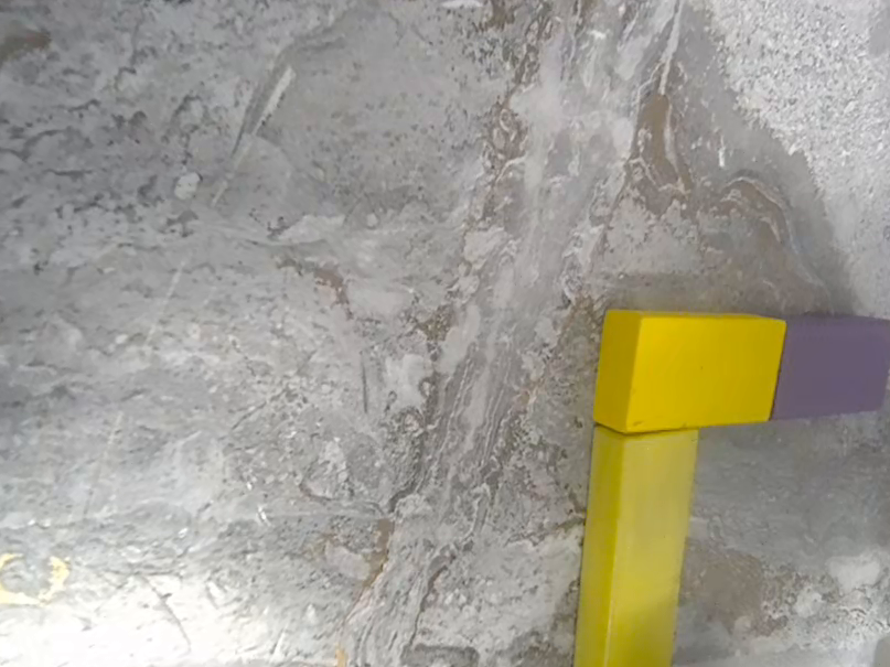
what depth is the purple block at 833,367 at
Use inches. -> 9.3 in or so.
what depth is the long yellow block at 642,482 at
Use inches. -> 8.1 in or so.
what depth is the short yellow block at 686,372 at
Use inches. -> 8.0 in or so.
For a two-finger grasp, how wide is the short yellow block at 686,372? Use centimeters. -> I'd say 3.0 cm.
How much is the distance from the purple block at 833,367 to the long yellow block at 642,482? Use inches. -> Approximately 3.3 in.
